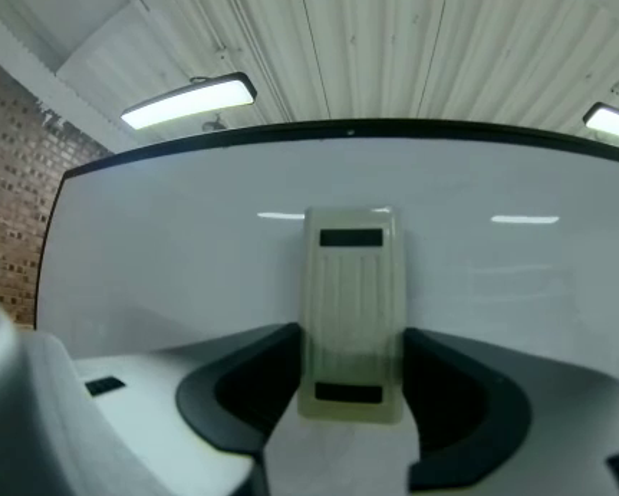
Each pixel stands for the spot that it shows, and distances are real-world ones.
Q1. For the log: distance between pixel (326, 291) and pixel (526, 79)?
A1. 1.996 metres

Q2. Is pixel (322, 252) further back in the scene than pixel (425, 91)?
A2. no

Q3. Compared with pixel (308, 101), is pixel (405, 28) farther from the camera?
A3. no

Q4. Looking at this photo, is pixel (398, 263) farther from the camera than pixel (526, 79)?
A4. no

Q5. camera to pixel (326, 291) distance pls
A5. 0.106 metres

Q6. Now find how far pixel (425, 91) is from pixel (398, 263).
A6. 1.765 metres

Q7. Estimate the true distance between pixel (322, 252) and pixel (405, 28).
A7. 1.487 metres

